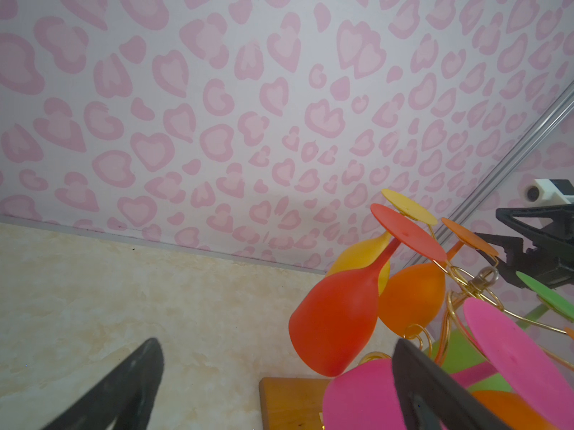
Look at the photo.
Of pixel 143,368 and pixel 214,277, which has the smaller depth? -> pixel 143,368
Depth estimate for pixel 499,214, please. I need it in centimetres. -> 32.3
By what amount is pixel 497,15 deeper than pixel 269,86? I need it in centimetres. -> 7.0
